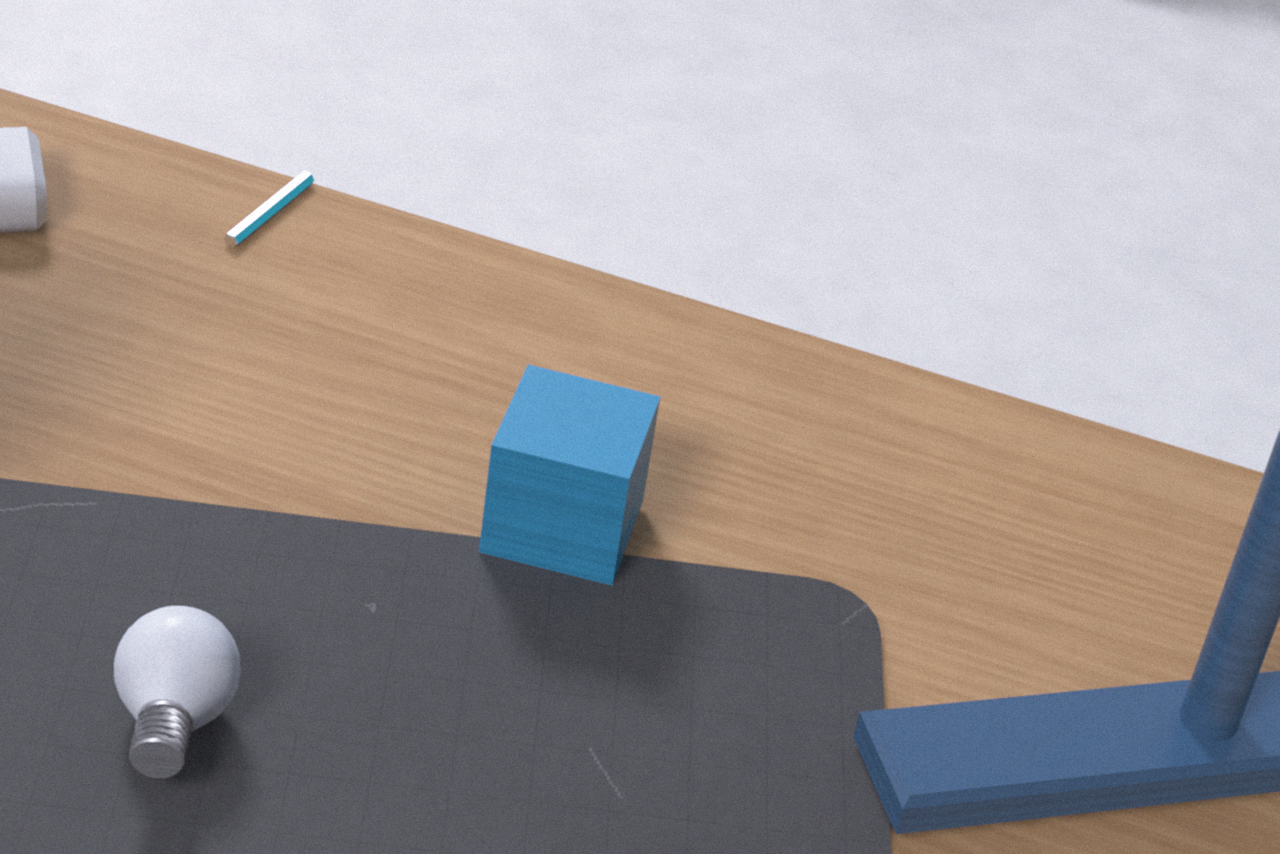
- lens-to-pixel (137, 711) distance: 22 in
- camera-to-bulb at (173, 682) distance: 22 in
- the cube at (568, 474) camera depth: 24 in
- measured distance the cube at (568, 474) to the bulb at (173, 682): 4 in
